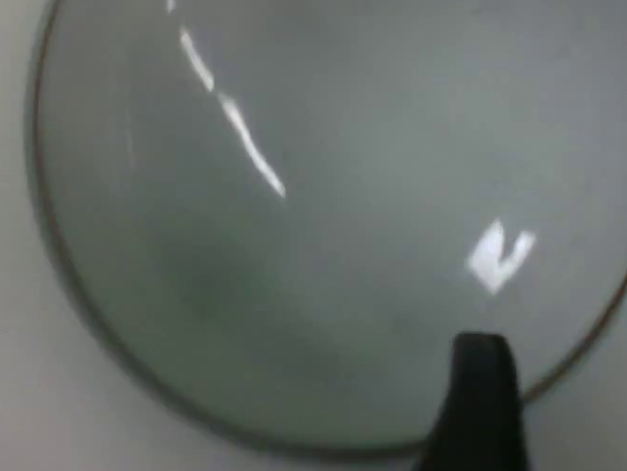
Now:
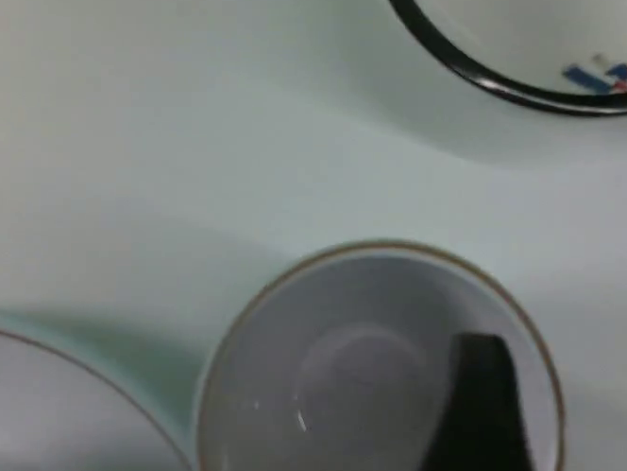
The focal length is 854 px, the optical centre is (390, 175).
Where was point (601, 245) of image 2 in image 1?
out of view
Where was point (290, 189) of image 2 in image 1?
out of view
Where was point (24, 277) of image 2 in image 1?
out of view
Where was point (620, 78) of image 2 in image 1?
out of view
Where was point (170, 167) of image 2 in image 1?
out of view
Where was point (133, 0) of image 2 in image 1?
out of view
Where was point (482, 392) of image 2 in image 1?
on the gripper
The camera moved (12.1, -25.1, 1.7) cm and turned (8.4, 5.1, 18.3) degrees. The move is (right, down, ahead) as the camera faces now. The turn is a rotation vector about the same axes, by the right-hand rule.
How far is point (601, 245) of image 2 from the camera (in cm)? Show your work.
Same point in image 1: out of view, so can't triangulate
Estimated depth: about 25.8 cm
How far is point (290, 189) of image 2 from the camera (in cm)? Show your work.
Same point in image 1: out of view, so can't triangulate
Estimated depth: about 25.5 cm
